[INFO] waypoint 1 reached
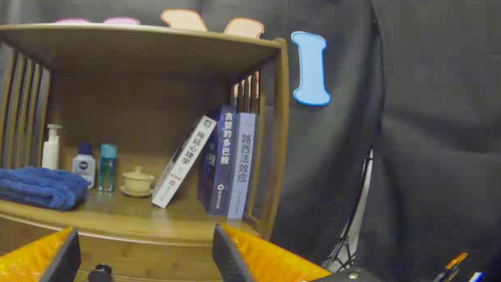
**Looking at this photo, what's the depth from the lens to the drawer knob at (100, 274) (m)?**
0.321 metres

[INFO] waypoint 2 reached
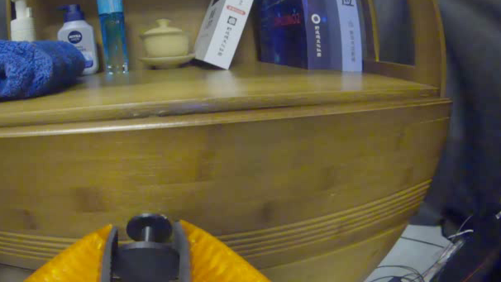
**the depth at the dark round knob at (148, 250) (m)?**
0.111 metres

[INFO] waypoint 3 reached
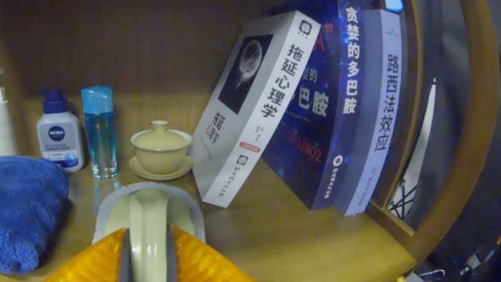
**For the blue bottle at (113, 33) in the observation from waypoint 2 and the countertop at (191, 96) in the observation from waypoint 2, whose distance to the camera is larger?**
The blue bottle

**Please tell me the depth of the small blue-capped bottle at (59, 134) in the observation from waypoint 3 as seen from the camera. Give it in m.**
0.297 metres

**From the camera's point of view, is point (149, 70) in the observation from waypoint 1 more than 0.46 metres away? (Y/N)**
Y

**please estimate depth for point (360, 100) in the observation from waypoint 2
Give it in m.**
0.180 metres

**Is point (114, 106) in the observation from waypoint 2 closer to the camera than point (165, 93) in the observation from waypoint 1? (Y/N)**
Y

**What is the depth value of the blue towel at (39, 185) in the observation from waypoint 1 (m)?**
0.380 metres

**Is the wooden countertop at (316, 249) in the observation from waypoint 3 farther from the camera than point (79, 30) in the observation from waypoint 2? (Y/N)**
N

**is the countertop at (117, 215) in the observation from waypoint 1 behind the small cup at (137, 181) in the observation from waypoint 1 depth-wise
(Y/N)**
N

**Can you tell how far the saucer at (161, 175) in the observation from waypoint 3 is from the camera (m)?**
0.332 metres

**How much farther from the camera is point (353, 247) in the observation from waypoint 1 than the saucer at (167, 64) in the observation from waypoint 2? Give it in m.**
0.756 metres

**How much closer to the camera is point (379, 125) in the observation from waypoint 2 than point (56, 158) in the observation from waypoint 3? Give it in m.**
0.129 metres

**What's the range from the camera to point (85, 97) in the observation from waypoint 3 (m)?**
0.277 metres

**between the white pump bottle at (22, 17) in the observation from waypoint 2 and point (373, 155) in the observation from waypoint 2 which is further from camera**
The white pump bottle at (22, 17) in the observation from waypoint 2

